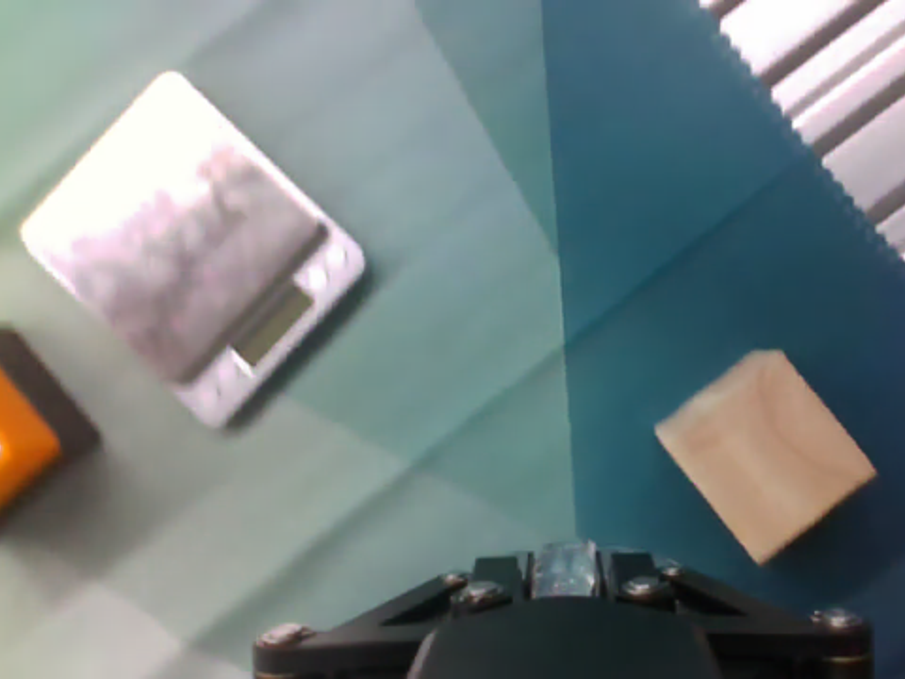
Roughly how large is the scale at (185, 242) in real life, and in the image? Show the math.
Real size ≈ 13.2 cm
Edge pixels: (91, 151), (294, 346)
Size in pixels = √((294 - 91)² + (346 - 151)²) = 281 px
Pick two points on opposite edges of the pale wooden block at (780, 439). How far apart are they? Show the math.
Real size ≈ 5.8 cm
Edge pixels: (705, 499), (823, 405)
Size in pixels = √((823 - 705)² + (499 - 405)²) = 151 px
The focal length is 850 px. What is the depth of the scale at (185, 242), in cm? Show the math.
Depth = focal length · real size / size in pixels = 850 · 13.2 / 281 = 39.9 cm
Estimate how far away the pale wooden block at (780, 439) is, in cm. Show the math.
Depth = focal length · real size / size in pixels = 850 · 5.8 / 151 = 32.6 cm
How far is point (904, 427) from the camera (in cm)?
38.1
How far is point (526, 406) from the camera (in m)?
0.390
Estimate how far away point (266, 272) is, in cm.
38.4
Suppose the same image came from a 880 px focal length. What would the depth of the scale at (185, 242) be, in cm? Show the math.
Depth = focal length · real size / size in pixels = 880 · 13.2 / 281 = 41.3 cm
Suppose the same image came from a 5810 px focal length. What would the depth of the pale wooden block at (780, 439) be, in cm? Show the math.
Depth = focal length · real size / size in pixels = 5810 · 5.8 / 151 = 223.2 cm
